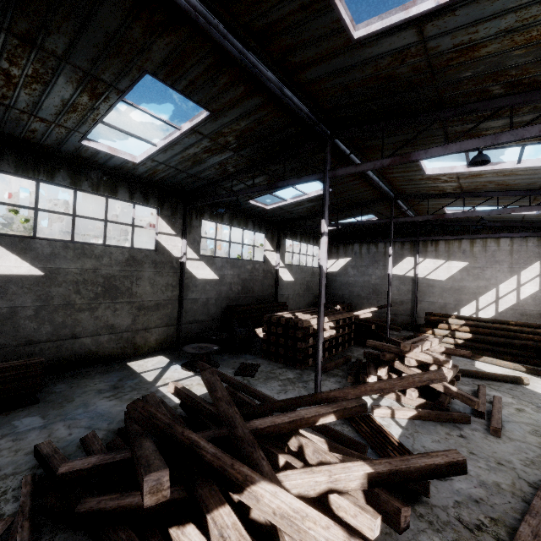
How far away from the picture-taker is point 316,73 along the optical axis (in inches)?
245

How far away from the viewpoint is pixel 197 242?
47.8 ft

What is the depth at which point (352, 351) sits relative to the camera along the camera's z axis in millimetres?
14805

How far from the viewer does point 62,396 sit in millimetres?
8195

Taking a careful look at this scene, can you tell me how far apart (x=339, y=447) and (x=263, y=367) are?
6.21 metres

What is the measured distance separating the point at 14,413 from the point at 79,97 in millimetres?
8433

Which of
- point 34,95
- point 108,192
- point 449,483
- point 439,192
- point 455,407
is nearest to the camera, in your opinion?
point 449,483

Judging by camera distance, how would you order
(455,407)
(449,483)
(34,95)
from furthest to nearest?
(455,407)
(34,95)
(449,483)

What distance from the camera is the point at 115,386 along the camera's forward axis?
9008 mm

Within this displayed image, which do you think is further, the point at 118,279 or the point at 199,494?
the point at 118,279

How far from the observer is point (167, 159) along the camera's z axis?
1032 centimetres

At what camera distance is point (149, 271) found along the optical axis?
12516 mm

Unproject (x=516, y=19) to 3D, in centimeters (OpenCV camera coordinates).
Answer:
(399, -407, 439)

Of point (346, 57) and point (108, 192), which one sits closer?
point (346, 57)

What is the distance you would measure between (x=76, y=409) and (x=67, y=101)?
830cm

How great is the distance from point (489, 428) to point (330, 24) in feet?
34.4

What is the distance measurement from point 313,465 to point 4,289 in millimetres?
10560

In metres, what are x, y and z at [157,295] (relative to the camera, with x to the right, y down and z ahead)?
(-5.37, 1.19, 12.87)

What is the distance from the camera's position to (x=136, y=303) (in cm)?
1209

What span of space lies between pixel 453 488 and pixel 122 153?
13.3 meters

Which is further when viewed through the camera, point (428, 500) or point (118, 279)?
point (118, 279)

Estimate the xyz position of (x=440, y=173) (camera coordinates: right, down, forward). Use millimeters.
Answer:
(6991, -3972, 11102)

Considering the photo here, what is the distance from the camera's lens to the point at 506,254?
711 inches
